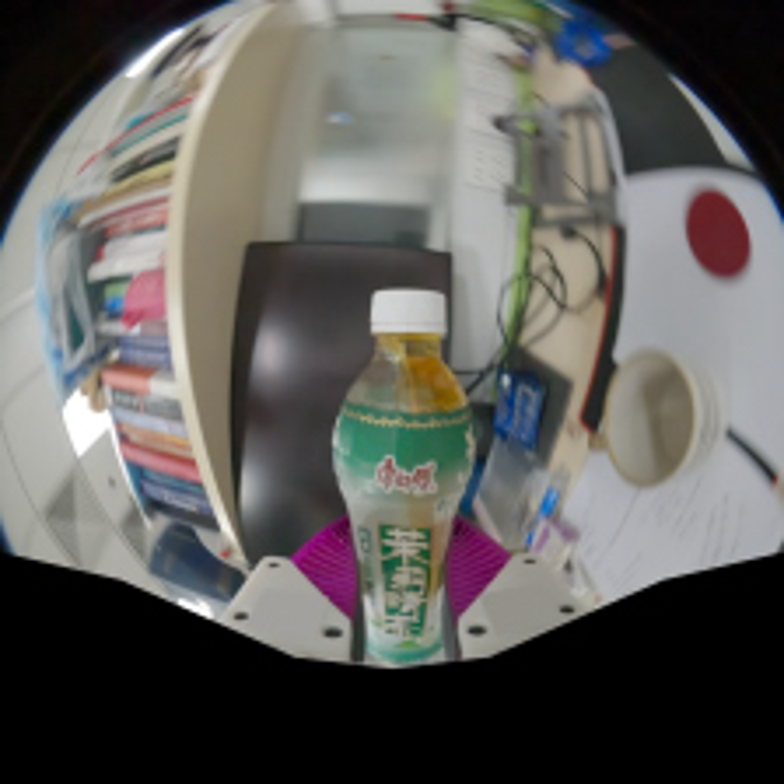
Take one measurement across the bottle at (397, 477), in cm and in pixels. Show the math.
Physical size ≈ 4.6 cm
Opposite edges: (337, 477), (467, 477)
Size in the image = 467 − 337 = 130 px
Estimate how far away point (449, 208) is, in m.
0.46
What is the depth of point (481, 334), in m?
0.52
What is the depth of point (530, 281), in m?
0.46
